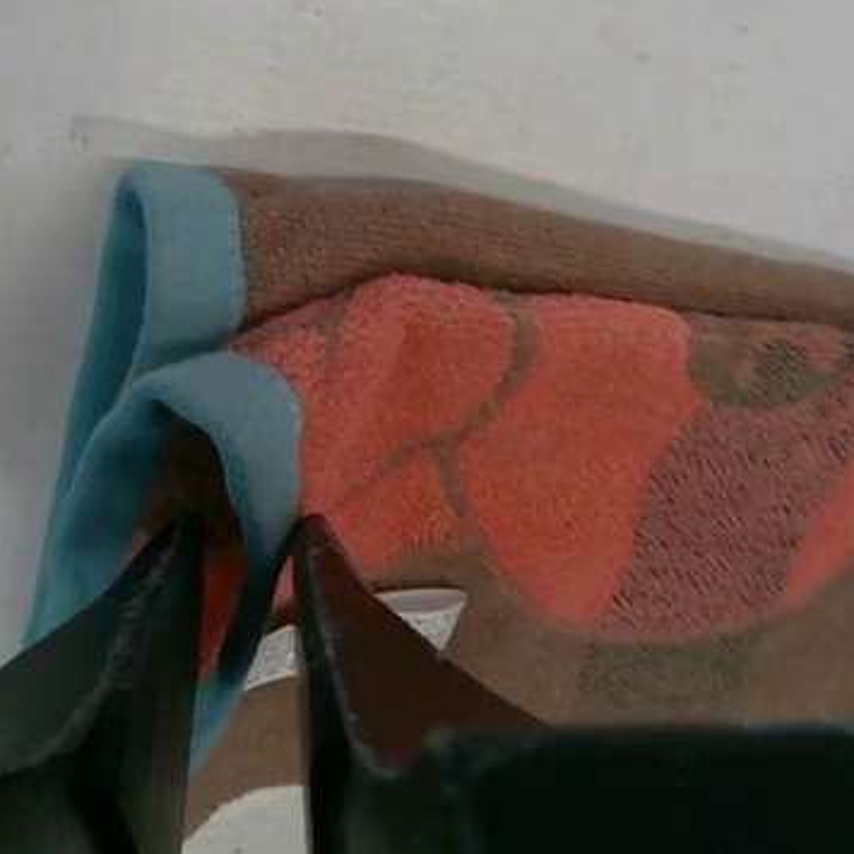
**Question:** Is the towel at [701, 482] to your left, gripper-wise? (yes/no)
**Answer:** no

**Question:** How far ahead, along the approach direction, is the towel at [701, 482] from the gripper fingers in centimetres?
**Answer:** The towel at [701, 482]: 3.3 cm.

